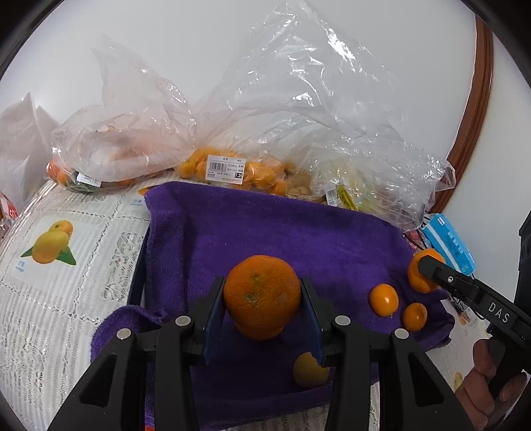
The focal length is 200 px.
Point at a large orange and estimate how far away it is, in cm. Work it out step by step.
Location: (262, 293)
Opposite edges: (228, 313), (298, 279)
Span in the image = √((298 - 228)² + (313 - 279)²) = 78 px
Actual span ≈ 4.0 cm
Distance = focal length × actual span / span in the image = 200 × 4.0 / 78 = 10.3 cm
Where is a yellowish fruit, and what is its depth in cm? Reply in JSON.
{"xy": [306, 369], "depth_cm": 10.9}
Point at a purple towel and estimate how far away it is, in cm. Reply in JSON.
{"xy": [272, 232], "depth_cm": 23.7}
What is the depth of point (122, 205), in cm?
20.1
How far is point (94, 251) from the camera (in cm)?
14.6
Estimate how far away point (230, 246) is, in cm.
20.4
